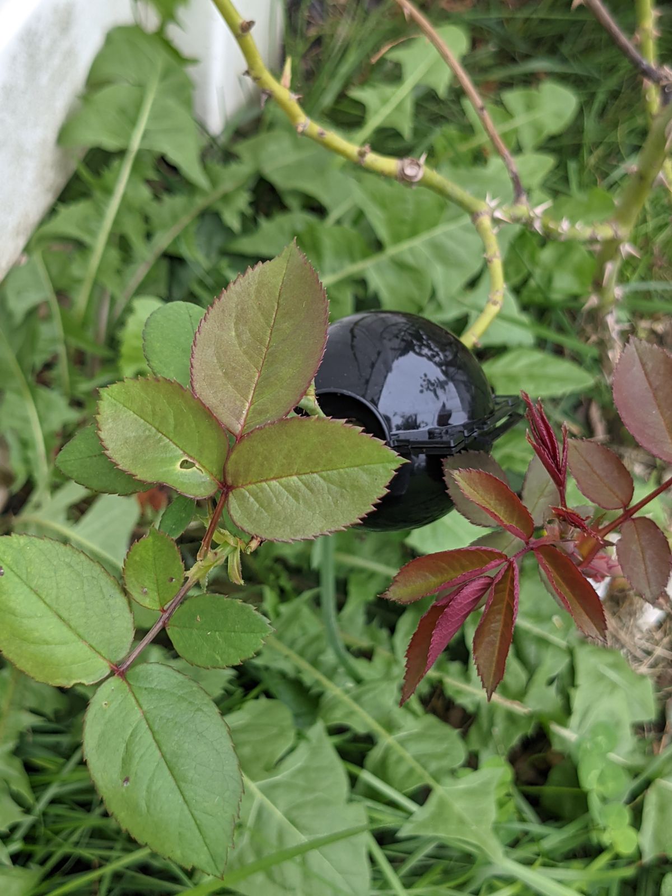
the black air layering ball at column 410, row 404 - width: 7.0 centimetres.
the black air layering ball at column 410, row 404 z-depth: 27.6 centimetres.
